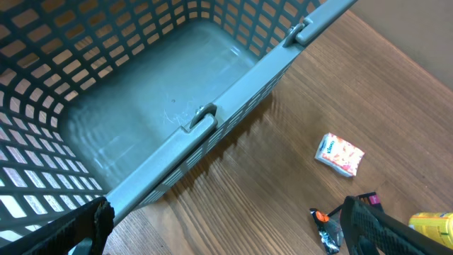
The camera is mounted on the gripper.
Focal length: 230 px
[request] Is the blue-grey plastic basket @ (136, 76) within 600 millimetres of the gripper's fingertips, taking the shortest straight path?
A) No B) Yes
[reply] B
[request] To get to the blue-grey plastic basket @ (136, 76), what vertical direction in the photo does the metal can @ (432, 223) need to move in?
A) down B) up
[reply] B
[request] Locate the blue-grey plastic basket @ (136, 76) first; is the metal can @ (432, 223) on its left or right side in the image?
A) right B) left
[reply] A
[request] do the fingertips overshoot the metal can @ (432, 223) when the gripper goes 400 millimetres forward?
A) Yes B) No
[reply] A
